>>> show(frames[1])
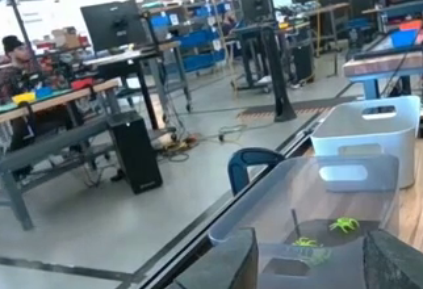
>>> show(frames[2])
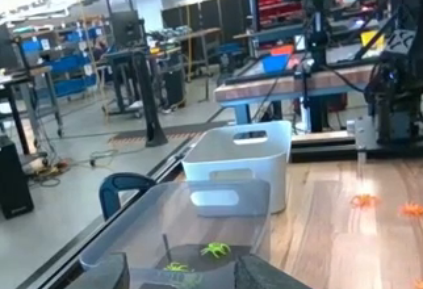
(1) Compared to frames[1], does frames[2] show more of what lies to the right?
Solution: yes
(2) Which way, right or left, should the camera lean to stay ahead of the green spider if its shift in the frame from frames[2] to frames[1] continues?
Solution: right
